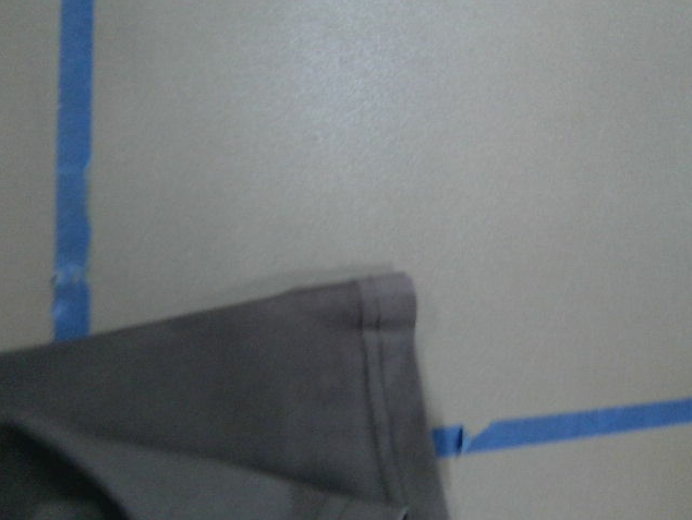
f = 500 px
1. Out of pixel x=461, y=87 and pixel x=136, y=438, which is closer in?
From the camera's viewpoint, the closer of pixel x=461, y=87 and pixel x=136, y=438 is pixel x=136, y=438.
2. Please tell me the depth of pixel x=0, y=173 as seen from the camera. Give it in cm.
From where the picture was taken, pixel x=0, y=173 is about 15.1 centimetres away.
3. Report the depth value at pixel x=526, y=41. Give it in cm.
Looking through the camera, pixel x=526, y=41 is about 21.0 centimetres away.
